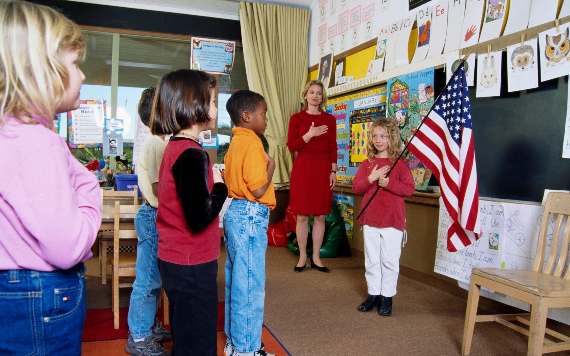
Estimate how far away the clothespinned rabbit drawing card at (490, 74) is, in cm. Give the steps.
Endpoints: (489, 52), (488, 96)
Actual size ≈ 28.9 cm
Size in the image = sqrt((489 - 488)^2 + (96 - 52)^2) = 44 px
Focal length ≈ 400 px
Depth = focal length * actual size / size in the image = 400 * 28.9 / 44 = 262.7 cm
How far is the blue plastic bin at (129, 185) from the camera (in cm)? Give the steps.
Endpoints: (115, 189), (139, 189)
Actual size ≈ 23.3 cm
Size in the image = 139 - 115 = 24 px
Depth = focal length * actual size / size in the image = 400 * 23.3 / 24 = 388.3 cm
